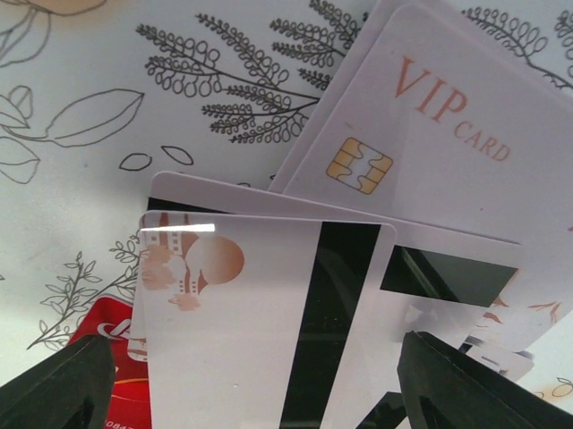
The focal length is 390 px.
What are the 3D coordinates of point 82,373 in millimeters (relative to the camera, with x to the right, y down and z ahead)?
(-43, 34, 78)

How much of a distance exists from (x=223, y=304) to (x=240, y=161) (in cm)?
3.4

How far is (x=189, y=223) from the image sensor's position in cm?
7.9

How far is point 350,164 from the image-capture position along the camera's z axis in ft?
0.26

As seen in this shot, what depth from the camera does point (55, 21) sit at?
0.198 ft

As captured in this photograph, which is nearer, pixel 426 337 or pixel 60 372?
pixel 60 372

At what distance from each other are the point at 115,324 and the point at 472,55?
0.10m

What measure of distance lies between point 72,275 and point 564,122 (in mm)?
110

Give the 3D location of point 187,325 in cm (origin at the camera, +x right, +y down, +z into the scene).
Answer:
(-2.4, 2.7, 9.2)

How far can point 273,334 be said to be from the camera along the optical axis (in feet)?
0.32

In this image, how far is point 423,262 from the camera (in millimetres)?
91

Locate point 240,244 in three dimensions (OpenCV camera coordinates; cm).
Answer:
(-1.0, 0.6, 8.2)

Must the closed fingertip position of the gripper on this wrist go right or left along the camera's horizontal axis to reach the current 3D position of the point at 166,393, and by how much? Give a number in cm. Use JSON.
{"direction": "left", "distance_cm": 2.8}

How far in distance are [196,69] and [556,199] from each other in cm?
8.2

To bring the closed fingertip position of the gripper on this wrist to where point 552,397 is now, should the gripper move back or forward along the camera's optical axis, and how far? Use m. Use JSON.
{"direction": "forward", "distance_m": 0.042}

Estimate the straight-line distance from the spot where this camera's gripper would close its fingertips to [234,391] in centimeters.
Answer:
2.2

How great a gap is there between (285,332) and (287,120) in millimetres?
52

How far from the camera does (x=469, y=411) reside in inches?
2.78

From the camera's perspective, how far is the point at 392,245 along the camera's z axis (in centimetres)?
8.7

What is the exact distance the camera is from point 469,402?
0.07m

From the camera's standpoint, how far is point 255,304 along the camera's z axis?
0.295 ft

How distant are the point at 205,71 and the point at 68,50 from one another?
0.077 feet

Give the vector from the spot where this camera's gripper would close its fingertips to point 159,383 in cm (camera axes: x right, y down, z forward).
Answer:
(-2.9, 1.3, 1.0)

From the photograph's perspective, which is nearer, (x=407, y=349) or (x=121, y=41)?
(x=121, y=41)

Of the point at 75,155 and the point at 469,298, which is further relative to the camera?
the point at 469,298
